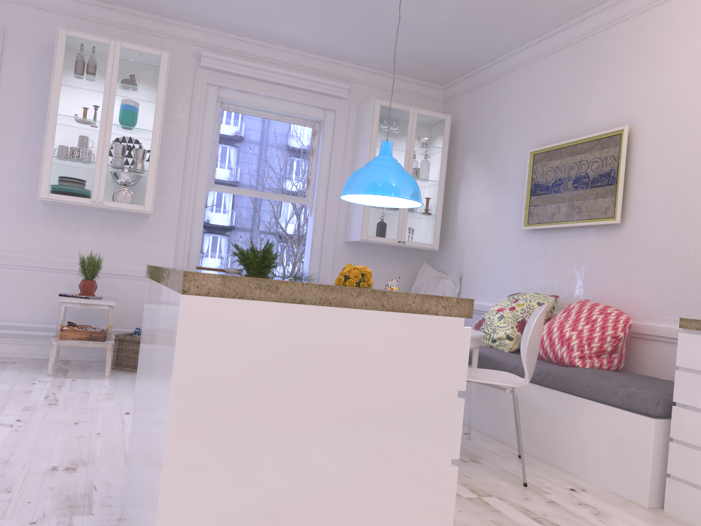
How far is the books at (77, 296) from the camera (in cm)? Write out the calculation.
Edges: (58, 295), (102, 298)
Real size ≈ 32.8 cm
Size in pixels = √((102 − 58)² + (298 − 295)²) = 44 px
Focal length ≈ 610 px
Depth = focal length × real size / size in pixels = 610 × 32.8 / 44 = 454.7 cm
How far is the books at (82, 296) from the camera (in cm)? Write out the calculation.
Edges: (58, 295), (102, 298)
Real size ≈ 32.9 cm
Size in pixels = √((102 − 58)² + (298 − 295)²) = 44 px
Depth = focal length × real size / size in pixels = 610 × 32.9 / 44 = 456.1 cm
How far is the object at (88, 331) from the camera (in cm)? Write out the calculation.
Edges: (59, 325), (111, 328)
Real size ≈ 37.6 cm
Size in pixels = √((111 − 59)² + (328 − 325)²) = 52 px
Depth = focal length × real size / size in pixels = 610 × 37.6 / 52 = 441.1 cm
